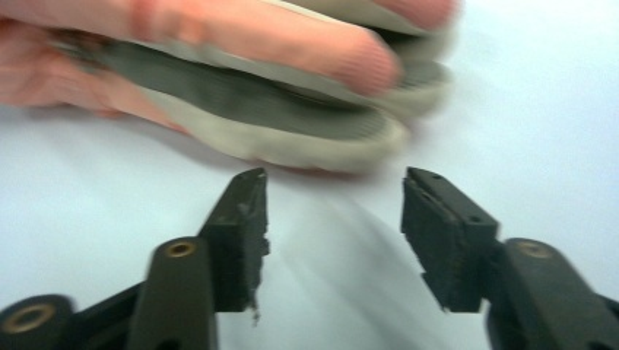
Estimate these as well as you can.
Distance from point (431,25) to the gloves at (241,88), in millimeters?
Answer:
Roughly 77 mm in a straight line.
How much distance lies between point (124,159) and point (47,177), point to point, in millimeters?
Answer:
Around 33 mm.
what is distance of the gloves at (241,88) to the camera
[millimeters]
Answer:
Roughly 129 mm.
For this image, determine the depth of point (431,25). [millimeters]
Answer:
Looks like 119 mm.
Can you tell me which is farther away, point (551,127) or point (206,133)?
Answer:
Point (551,127).
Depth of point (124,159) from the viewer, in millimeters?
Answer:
That's 147 mm.
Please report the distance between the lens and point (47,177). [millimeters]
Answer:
141 mm from the camera.
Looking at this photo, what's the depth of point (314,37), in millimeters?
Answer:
Estimated at 97 mm.
